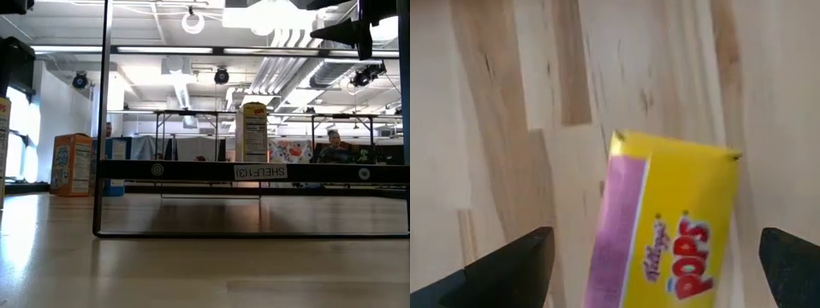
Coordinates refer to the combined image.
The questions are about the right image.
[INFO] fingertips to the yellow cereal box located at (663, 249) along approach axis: 0.009 metres
